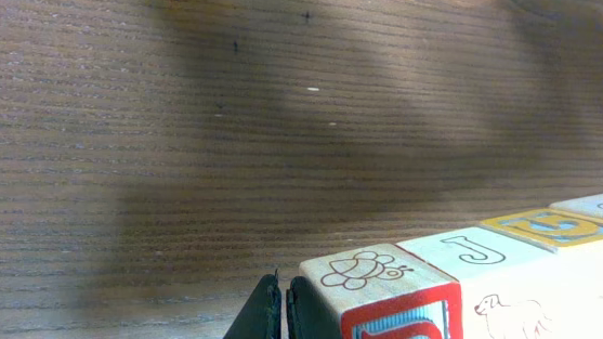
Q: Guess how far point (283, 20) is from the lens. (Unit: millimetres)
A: From where the picture was taken, point (283, 20) is about 158 mm away.
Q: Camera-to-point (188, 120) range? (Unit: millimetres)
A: From where the picture was taken, point (188, 120) is about 138 mm away.
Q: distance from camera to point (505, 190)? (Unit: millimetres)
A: The distance between the lens and point (505, 190) is 186 mm.
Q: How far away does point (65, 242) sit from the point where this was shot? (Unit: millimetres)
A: In this image, the depth of point (65, 242) is roughly 118 mm.
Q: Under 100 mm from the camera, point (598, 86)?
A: No.
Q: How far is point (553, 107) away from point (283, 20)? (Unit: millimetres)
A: In the real scene, point (553, 107) and point (283, 20) are separated by 164 mm, point to point.
